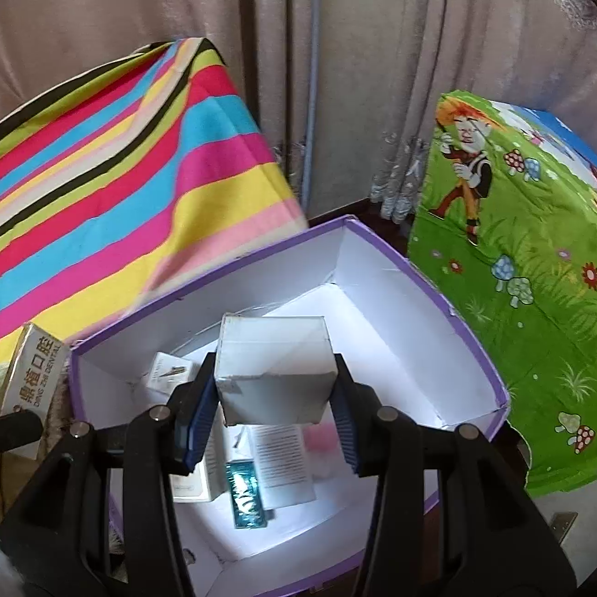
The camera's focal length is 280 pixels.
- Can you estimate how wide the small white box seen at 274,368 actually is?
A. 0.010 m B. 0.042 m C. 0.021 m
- B
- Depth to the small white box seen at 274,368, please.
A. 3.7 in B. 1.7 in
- A
